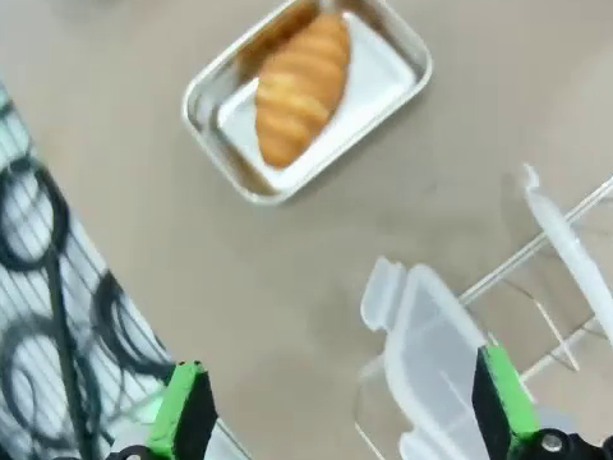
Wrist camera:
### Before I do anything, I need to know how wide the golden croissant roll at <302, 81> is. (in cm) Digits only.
6.9

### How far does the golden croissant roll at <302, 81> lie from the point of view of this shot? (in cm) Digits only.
34.9

